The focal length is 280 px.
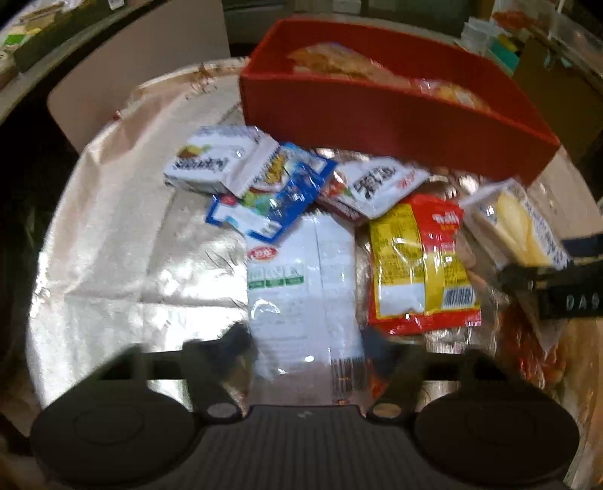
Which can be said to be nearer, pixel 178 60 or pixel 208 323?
pixel 208 323

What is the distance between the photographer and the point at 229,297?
16.7cm

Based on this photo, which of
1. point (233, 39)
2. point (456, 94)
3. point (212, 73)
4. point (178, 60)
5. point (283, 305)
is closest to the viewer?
point (283, 305)

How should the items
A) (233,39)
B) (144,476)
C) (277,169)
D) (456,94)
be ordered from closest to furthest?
(144,476) → (277,169) → (456,94) → (233,39)

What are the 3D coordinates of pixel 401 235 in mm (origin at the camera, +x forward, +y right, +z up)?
(166, 61, 16)

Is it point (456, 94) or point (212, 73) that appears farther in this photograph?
point (212, 73)

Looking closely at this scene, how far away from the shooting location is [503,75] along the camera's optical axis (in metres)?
0.218

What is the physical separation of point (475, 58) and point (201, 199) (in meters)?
0.375

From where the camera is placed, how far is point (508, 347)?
15.4 centimetres

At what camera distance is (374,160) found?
21.4cm

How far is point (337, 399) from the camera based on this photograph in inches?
5.28

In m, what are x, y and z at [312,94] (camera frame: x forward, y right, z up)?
(0.174, 0.007, 0.119)

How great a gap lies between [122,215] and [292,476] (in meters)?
0.223

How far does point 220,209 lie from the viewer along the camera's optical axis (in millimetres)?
187

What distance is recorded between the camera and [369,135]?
7.99 inches

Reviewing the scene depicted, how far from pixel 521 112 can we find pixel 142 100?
41.4 centimetres

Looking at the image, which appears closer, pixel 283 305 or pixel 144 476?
pixel 144 476

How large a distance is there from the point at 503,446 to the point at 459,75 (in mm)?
407

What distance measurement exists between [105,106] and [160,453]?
34.3 cm

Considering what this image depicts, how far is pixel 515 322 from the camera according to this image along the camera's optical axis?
0.161 metres

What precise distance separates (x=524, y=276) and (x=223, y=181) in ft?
0.693

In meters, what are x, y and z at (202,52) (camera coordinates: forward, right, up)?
(0.445, -0.213, 0.442)

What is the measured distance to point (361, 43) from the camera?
26.4 cm
